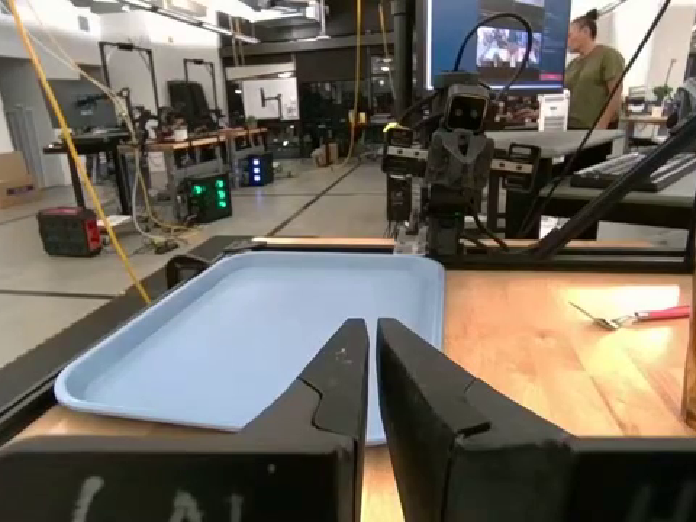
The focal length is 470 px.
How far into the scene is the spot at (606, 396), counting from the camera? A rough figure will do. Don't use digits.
Forty-two centimetres
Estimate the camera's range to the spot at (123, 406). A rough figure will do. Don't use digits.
Forty-two centimetres
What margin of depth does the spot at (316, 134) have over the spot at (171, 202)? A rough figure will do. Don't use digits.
Ninety-seven centimetres
